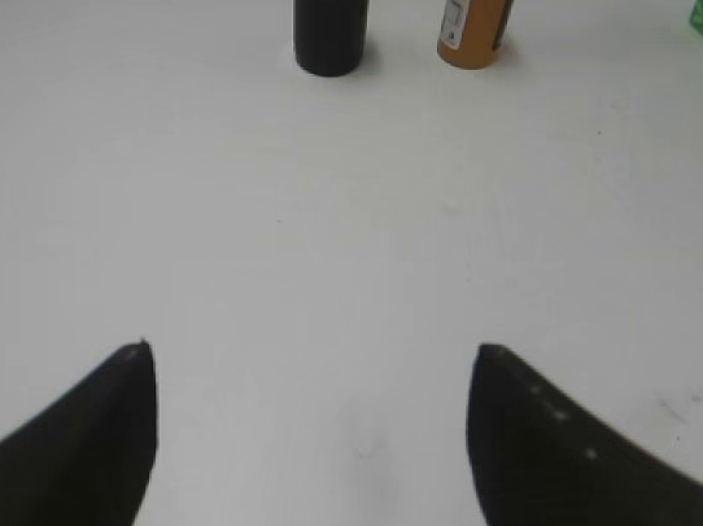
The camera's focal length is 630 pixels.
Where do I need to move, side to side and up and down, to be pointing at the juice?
Right: 0.8 inches, up: 2.4 inches.

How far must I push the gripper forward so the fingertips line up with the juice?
15.6 inches.

